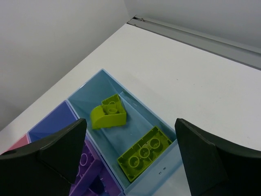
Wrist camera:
In the photo, the flat yellow-green lego at pixel (x=143, y=153) is found to the right of the gripper.
In camera coordinates, the flat yellow-green lego at pixel (x=143, y=153) has a depth of nineteen centimetres.
